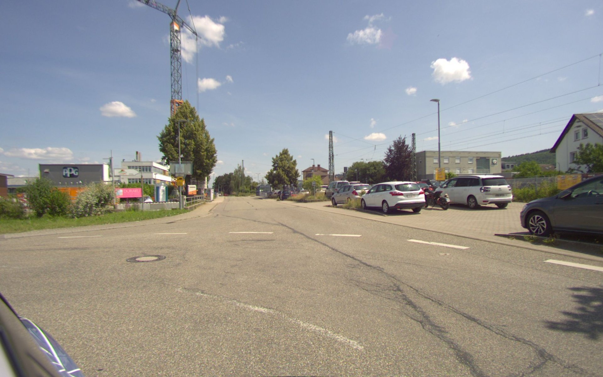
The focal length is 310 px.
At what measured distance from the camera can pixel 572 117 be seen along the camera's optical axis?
4116 cm

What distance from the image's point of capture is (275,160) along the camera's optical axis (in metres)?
62.3

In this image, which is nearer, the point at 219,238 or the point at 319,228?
the point at 219,238

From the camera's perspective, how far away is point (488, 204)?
587 inches

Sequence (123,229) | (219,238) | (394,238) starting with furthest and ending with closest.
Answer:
(123,229), (219,238), (394,238)

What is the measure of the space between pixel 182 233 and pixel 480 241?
920 cm

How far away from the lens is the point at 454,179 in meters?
17.2

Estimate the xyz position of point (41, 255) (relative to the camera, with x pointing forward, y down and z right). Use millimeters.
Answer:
(7521, 1599, -6130)

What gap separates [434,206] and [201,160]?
1008 inches

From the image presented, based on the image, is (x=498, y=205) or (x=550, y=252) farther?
(x=498, y=205)

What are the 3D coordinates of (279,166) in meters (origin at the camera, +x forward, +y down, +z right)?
(60.21, -4.03, -3.30)

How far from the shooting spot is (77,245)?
9.06m

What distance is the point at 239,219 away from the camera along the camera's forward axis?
56.4 ft

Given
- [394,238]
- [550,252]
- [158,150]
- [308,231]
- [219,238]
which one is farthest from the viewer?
[158,150]

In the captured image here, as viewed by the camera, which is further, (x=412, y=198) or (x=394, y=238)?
(x=412, y=198)

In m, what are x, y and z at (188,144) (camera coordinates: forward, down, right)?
(33.59, -4.42, -11.59)

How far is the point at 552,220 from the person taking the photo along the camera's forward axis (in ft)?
23.4

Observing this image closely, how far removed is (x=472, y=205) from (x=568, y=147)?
4036 cm

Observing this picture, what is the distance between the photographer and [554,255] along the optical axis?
19.4ft

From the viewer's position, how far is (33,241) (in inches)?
409

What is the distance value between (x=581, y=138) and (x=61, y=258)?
54.0m

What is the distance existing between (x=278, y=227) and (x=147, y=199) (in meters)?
32.8

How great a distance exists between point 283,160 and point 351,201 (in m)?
43.4
